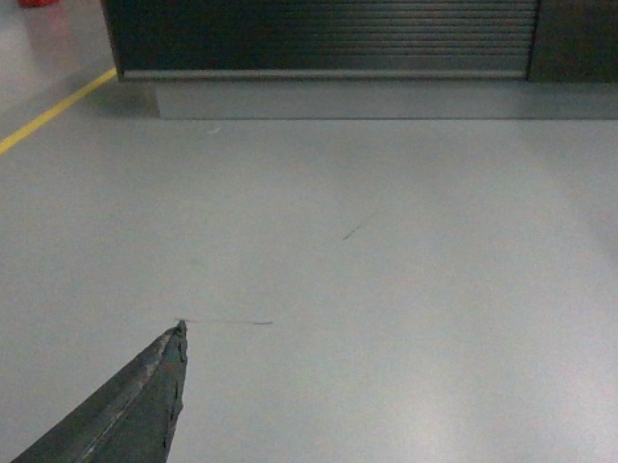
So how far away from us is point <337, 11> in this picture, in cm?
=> about 161.9 cm
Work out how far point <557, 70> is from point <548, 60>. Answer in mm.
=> about 48 mm
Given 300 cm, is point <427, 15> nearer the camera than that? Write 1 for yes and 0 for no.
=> 1
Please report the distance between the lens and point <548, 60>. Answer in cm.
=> about 160.5 cm
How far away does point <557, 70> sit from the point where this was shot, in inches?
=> about 63.7 in
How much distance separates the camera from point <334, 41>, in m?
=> about 1.664 m
